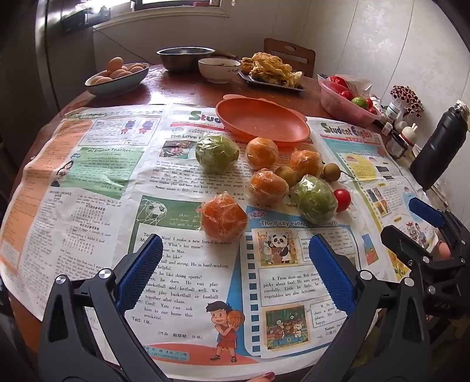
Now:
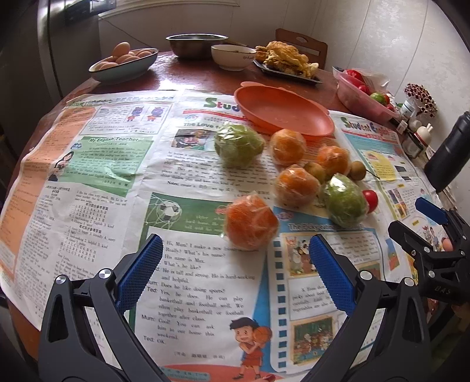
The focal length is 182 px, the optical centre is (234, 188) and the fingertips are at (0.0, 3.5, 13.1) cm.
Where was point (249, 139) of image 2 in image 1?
[224, 148]
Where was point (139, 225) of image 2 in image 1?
[131, 222]
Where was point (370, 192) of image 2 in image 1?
[342, 191]
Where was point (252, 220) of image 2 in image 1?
[221, 214]
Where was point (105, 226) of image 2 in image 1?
[103, 224]
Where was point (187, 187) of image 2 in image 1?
[172, 191]
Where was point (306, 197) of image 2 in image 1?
[274, 196]
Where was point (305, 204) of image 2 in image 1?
[275, 203]
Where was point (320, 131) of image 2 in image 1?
[296, 137]
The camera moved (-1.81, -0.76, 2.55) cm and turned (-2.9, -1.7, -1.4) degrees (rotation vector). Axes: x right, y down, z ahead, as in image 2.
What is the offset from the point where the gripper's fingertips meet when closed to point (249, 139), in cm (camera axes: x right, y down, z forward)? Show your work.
In image 1: (224, 148)
Lens distortion: small
Without the rotation = (224, 148) rotated by (2.9, 1.7, 1.4) degrees = (230, 138)
Shift in x = 230 - 249 = -19 px
Pixels from centre = 230 - 234 = -4 px
Depth = (focal length * move right - pixels from centre * move ahead) / shift = (182 * (-1.81) - (-4) * 2.55) / (-19) = (-329.42 - (-10.2)) / (-19) = -319.22 / (-19) = 16.8 cm
Right of the camera: about 1.4 cm
Down from the camera: about -4.7 cm
From the fingertips = (right, down, depth) - fingertips = (1.4, -4.7, 16.8) - (0.0, 3.5, 13.1) = (1.4, -8.2, 3.7) cm
Between the fingers? no
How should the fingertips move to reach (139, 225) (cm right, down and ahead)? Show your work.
In image 1: (131, 222)
Lens distortion: large, but it mostly cancels out here
Without the rotation = (131, 222) rotated by (2.9, 1.7, 1.4) degrees = (138, 210)
Shift in y = 210 - 225 = -15 px
Pixels from centre = 210 - 188 = 22 px
Depth = (focal length * move down - pixels from centre * move ahead) / shift = (182 * (-0.76) - 22 * 2.55) / (-15) = (-138.32 - 56.1) / (-15) = -194.42 / (-15) = 13.0 cm
Right of the camera: about -7.8 cm
Down from the camera: about 3.0 cm
From the fingertips = (right, down, depth) - fingertips = (-7.8, 3.0, 13.0) - (0.0, 3.5, 13.1) = (-7.8, -0.5, -0.1) cm
Between the fingers? no
